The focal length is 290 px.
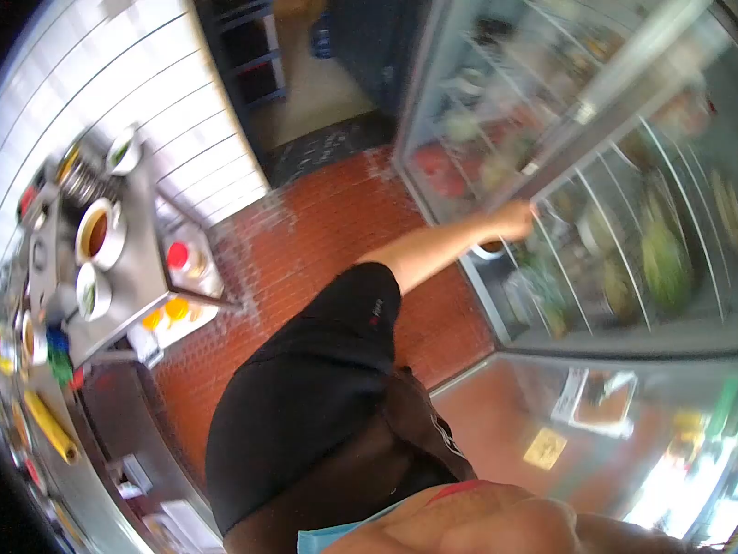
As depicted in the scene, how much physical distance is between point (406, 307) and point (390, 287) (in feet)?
3.514

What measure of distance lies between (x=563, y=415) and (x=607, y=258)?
0.697 meters

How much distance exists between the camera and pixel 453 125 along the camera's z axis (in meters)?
1.026

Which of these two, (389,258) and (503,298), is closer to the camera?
(389,258)

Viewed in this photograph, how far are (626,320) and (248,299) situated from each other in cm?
173.0

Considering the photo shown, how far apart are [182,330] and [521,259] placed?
4.665 feet

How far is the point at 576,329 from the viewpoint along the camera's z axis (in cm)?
88.2

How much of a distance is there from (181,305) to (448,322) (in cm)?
125.0

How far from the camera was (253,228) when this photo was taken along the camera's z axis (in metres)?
1.447

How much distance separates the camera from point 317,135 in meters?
1.538

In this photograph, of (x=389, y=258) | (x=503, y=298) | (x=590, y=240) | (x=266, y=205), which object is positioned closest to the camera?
(x=389, y=258)

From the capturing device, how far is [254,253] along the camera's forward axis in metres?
1.423

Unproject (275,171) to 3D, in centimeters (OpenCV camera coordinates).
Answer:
(-55.9, -61.0, 152.5)

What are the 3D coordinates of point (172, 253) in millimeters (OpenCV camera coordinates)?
(-822, -90, 968)

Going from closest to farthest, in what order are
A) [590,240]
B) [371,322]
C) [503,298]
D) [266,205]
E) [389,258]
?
[371,322], [389,258], [590,240], [503,298], [266,205]

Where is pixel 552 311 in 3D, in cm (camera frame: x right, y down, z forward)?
(70.9, 13.9, 93.5)

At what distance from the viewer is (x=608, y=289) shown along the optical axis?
2.388 feet

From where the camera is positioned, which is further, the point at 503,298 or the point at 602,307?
the point at 503,298

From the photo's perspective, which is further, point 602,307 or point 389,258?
point 602,307

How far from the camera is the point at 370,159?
4.935 feet

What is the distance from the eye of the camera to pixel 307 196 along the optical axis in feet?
4.909

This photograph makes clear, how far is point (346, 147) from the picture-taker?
59.62 inches

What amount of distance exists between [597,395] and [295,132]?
2.187 m
